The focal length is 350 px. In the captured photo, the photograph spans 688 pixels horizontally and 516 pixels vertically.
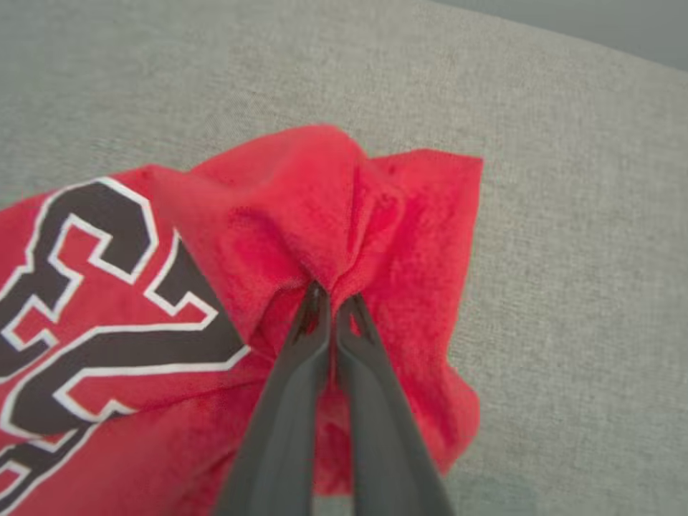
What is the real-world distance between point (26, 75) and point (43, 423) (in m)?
0.156

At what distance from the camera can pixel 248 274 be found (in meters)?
0.100

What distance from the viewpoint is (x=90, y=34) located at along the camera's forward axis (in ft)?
0.527

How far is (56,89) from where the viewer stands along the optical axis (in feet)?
0.487

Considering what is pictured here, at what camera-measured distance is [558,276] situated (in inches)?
6.06

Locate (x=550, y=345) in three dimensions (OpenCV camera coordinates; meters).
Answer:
(0.082, 0.035, 0.145)

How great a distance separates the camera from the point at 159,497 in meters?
0.091

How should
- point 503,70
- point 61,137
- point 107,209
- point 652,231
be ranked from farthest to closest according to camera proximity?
point 503,70 → point 652,231 → point 61,137 → point 107,209

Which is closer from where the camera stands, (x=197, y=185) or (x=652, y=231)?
(x=197, y=185)

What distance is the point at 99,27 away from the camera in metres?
0.163

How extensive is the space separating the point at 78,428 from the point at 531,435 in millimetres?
154

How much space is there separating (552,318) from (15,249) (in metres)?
0.205

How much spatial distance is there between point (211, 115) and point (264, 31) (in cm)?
5.9

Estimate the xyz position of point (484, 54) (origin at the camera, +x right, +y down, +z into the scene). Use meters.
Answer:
(0.074, -0.108, 0.190)

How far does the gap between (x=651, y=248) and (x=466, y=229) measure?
4.34 inches

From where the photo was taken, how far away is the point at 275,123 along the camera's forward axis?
158 millimetres

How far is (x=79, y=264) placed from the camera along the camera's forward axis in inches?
4.47

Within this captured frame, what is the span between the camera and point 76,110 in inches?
5.77

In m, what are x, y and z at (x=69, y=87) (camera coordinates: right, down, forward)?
(-0.126, -0.079, 0.150)

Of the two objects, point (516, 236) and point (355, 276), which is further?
point (516, 236)

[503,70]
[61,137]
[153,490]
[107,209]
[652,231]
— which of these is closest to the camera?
[153,490]

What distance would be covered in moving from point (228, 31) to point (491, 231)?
6.34 inches

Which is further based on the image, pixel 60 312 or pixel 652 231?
pixel 652 231
